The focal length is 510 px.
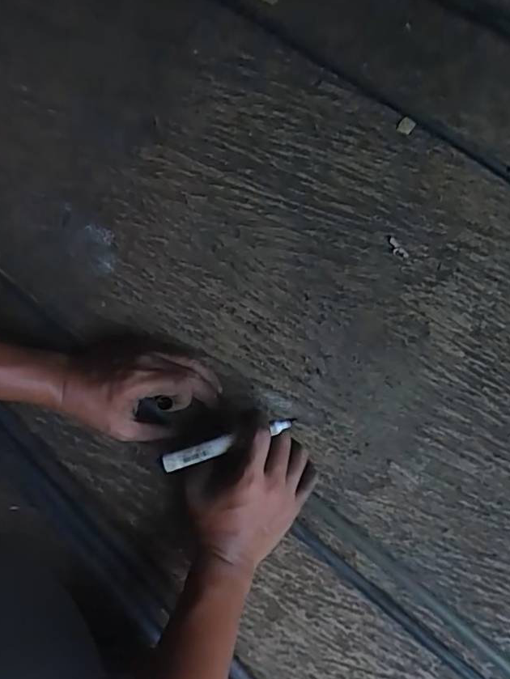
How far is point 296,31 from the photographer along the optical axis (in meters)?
0.685

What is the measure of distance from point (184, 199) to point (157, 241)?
5.7cm

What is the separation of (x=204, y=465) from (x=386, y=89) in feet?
1.492

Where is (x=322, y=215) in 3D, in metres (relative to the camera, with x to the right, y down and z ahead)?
(0.073, -0.134, 0.549)

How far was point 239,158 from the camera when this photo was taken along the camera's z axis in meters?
0.570

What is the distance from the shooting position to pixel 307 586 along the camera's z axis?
0.469m

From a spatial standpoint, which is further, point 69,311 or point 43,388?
point 69,311

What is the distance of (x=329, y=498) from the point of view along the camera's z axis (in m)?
0.487

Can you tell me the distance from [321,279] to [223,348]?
4.99 inches

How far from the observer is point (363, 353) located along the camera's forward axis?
51.6 centimetres

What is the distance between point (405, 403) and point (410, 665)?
0.751 feet

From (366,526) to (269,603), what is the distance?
112 mm

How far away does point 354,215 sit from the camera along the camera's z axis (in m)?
0.548

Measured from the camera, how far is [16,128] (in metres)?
0.621

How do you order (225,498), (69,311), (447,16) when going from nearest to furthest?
(225,498)
(69,311)
(447,16)

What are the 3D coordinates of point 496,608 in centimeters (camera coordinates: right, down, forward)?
(21.7, 24.1, 46.3)

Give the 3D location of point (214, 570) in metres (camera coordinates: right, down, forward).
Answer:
(-0.032, 0.187, 0.417)

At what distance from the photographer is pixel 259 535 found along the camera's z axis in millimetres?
440

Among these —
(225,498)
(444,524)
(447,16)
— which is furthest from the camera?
(447,16)

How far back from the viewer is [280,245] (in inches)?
21.43

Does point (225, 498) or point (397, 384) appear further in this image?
point (397, 384)

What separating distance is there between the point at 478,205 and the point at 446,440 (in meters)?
0.251

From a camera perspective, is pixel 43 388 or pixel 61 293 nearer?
pixel 43 388
